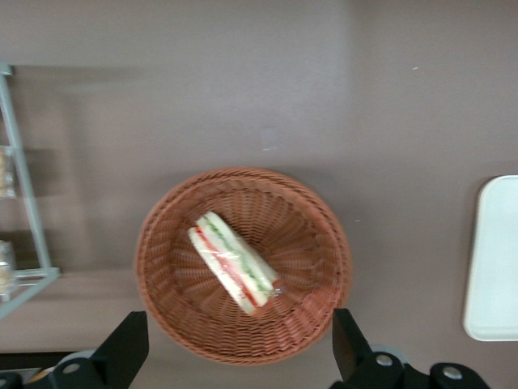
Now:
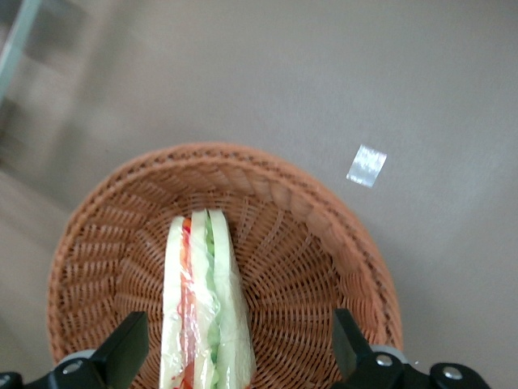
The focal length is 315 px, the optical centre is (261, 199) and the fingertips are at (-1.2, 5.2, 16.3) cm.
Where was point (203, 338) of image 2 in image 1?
[241, 271]
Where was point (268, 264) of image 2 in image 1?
[252, 222]
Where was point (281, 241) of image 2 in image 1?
[251, 206]
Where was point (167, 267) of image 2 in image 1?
[202, 254]
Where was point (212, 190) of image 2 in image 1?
[198, 203]
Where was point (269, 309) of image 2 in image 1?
[268, 244]
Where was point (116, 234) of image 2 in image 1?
[163, 260]
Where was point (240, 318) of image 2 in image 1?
[254, 254]
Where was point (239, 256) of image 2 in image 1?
[235, 227]
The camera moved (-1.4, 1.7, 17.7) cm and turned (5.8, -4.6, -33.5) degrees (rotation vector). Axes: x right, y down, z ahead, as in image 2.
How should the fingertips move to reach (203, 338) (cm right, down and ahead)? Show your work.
Match in image 1: (241, 271)
Lens distortion: small
Corrected for the turn = (241, 271) rotated by (-5.8, 4.6, 33.5) degrees = (218, 287)
Disparity in y = 287 - 338 = -51 px
Pixels from centre = 287 - 199 = 88 px
Depth = (focal length · move down - pixels from centre · move ahead) / disparity = (315 · 1.7 - 88 · 17.7) / (-51) = (535.5 - 1557.6) / (-51) = -1022.1 / (-51) = 20.0 cm
Right of the camera = (x - centre x) · depth / focal length = (203 - 261) · 20.0 / 315 = -3.7 cm
Down from the camera = (y - centre y) · depth / focal length = (338 - 199) · 20.0 / 315 = 8.8 cm
From the fingertips = (right, down, depth) - fingertips = (-3.7, 8.8, 20.0) - (-1.2, 5.2, 16.3) = (-2.5, 3.6, 3.7) cm
Between the fingers? no
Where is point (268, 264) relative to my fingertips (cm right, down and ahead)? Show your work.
Match in image 1: (252, 222)
Lens distortion: small, but the point shifts too little to triangulate reliably
Depth ≈ 28.3 cm
Right of the camera = (x - centre x) · depth / focal length = (268 - 261) · 28.3 / 315 = 0.6 cm
Down from the camera = (y - centre y) · depth / focal length = (264 - 199) · 28.3 / 315 = 5.8 cm
From the fingertips = (right, down, depth) - fingertips = (0.6, 5.8, 28.3) - (-1.2, 5.2, 16.3) = (1.8, 0.6, 12.0) cm
Between the fingers? no
